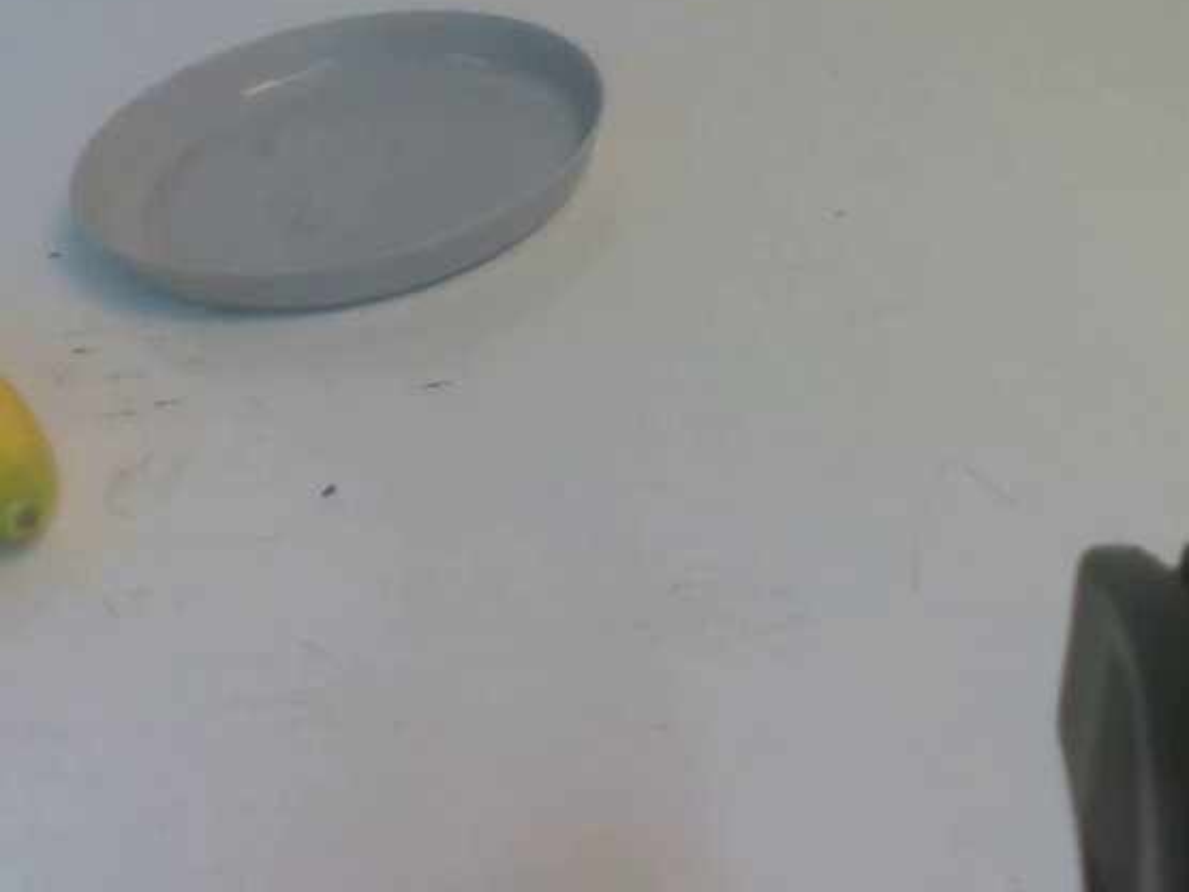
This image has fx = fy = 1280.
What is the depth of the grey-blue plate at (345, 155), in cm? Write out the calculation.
True span ≈ 17.7 cm
Edge pixels: (71, 212), (599, 116)
Apparent span = √((599 - 71)² + (212 - 116)²) = 537 px
Depth = focal length × true span / apparent span = 1280 × 17.7 / 537 = 42.2 cm
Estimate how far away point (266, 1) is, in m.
0.56
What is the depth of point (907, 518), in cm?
31.7
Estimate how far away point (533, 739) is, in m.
0.27
